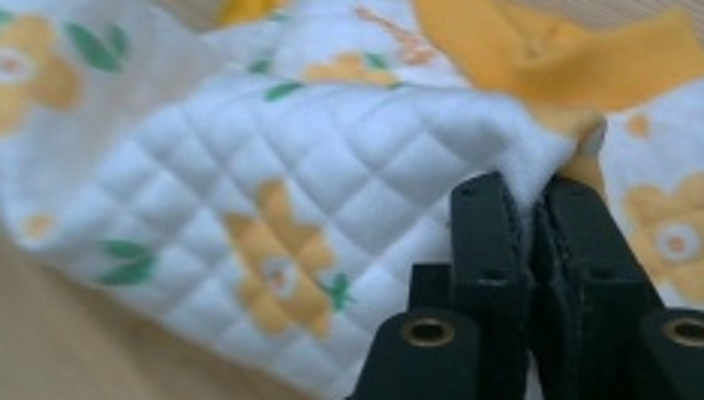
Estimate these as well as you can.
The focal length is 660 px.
viewer distance to the spot at pixel 696,287:
13 centimeters
quilted cloth (x, y):
275,172
